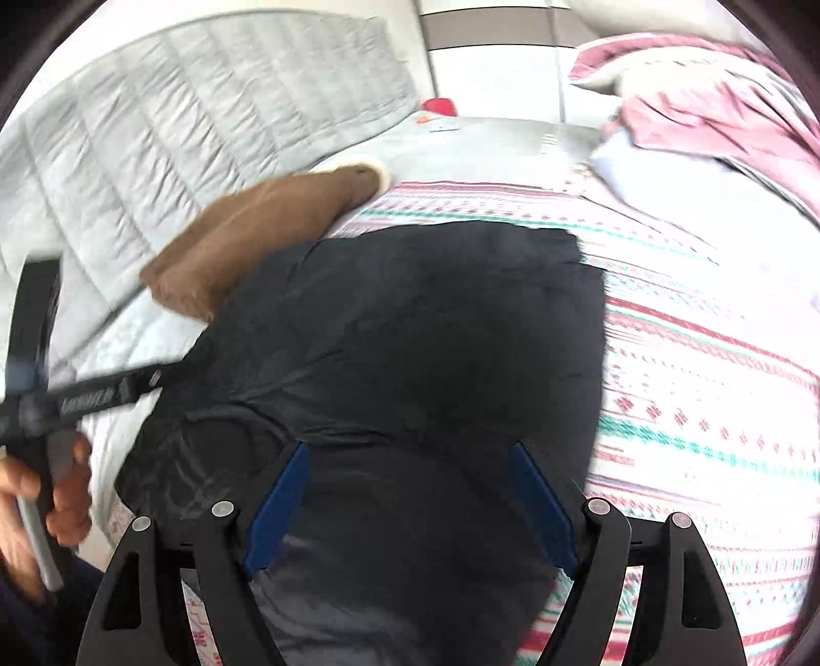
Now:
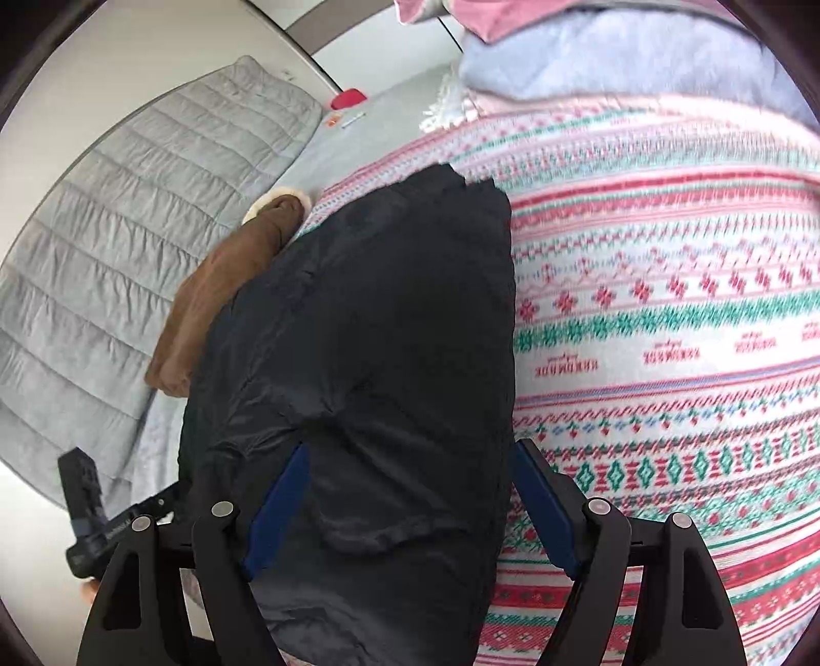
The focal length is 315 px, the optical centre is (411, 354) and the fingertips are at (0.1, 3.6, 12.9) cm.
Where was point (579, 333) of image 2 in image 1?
[628, 433]
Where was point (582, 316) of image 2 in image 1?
[634, 420]
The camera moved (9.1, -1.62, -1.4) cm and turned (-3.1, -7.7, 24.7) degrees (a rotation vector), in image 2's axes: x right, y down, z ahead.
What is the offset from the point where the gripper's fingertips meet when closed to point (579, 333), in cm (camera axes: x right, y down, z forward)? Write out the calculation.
Same point in image 1: (628, 433)
Lens distortion: too large to triangulate
Estimated depth: about 18.8 cm
Right of the camera: about 11.2 cm
Down from the camera: about -1.4 cm
Offset = (right, down, depth) - fingertips = (11.2, -1.4, 18.8) - (0.1, 3.6, 12.9) = (11.1, -5.0, 5.9) cm
Between the fingers? no
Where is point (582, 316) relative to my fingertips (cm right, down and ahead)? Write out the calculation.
Same point in image 1: (634, 420)
Lens distortion: too large to triangulate
Estimated depth: about 19.1 cm
Right of the camera: about 11.7 cm
Down from the camera: about -2.6 cm
Offset = (right, down, depth) - fingertips = (11.7, -2.6, 19.1) - (0.1, 3.6, 12.9) = (11.6, -6.2, 6.2) cm
Between the fingers? no
